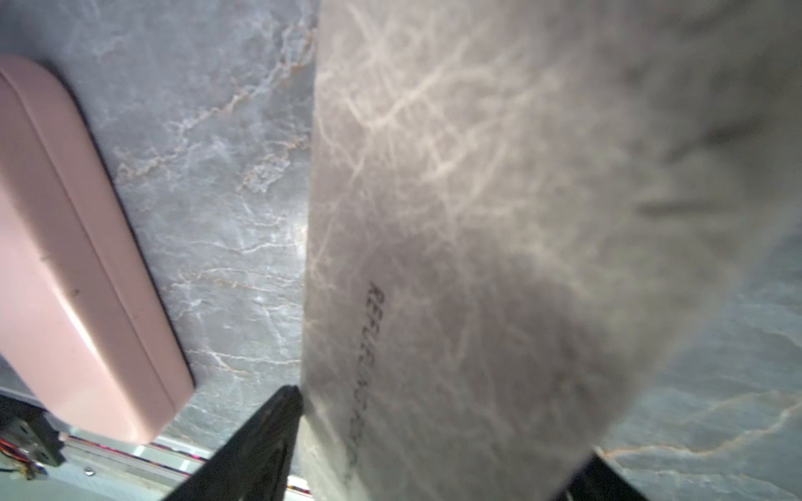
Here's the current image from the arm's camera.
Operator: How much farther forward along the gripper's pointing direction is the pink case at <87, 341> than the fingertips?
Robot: 0.021 m
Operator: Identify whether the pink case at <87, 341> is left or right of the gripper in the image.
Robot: left
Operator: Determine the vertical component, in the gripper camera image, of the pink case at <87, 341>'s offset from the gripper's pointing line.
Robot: 0.005 m up
